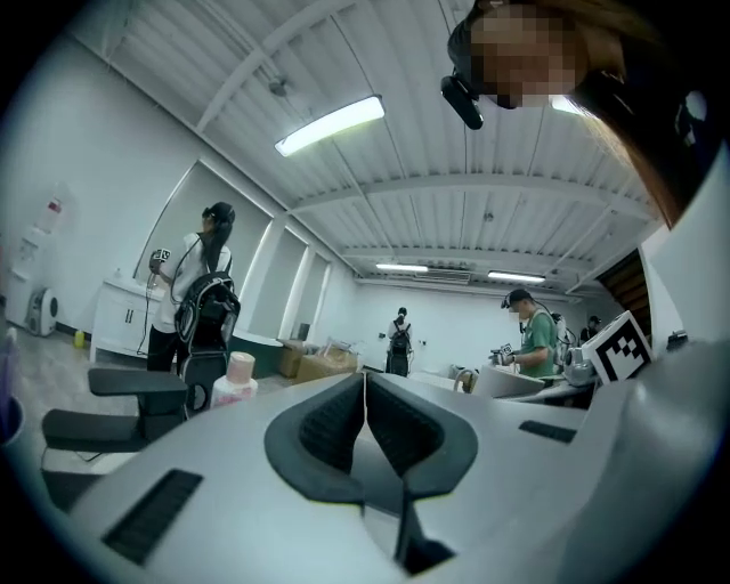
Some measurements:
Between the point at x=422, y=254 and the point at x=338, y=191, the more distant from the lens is the point at x=422, y=254.
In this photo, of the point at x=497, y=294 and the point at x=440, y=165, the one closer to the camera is the point at x=440, y=165.
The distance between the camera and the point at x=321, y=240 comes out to 4.28 metres.
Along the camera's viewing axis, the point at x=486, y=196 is 2.01 metres out.
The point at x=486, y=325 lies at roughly 4.31 metres from the camera.
